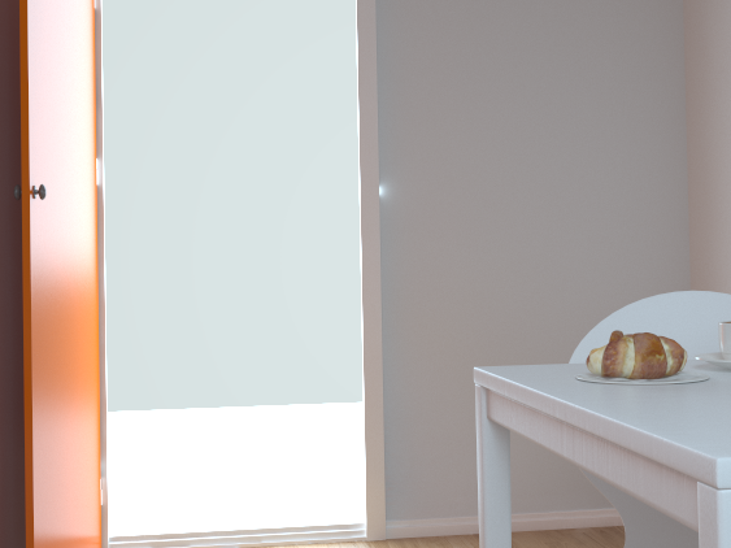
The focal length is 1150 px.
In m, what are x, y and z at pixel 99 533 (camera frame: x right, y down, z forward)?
(-0.85, 0.83, 3.73)

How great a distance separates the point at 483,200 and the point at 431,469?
942 mm

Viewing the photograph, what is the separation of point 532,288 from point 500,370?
7.93 ft

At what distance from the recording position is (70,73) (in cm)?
338

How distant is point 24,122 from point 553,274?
193 centimetres

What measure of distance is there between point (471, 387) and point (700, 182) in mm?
1067

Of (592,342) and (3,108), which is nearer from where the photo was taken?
(592,342)

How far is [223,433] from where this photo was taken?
46.9ft

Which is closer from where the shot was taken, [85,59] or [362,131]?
[85,59]

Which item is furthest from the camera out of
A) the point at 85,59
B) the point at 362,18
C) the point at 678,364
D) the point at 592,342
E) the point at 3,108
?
the point at 362,18

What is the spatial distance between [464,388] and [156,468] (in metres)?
8.42

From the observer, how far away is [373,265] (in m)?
3.90

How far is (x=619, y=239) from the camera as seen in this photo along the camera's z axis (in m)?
4.04

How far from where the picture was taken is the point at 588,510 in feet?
13.2

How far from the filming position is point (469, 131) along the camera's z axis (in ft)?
13.0

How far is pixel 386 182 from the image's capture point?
394cm

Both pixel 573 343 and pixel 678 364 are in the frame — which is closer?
pixel 678 364

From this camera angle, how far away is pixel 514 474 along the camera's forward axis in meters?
4.00

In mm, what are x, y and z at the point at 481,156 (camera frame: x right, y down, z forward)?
(402, -409, 3979)

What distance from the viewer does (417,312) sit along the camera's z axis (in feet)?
13.0

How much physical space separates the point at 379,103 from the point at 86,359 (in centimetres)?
129

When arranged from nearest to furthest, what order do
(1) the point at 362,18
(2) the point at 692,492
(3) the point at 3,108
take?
(2) the point at 692,492
(3) the point at 3,108
(1) the point at 362,18

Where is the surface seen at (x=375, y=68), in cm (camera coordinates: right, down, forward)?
(4, -70, 390)
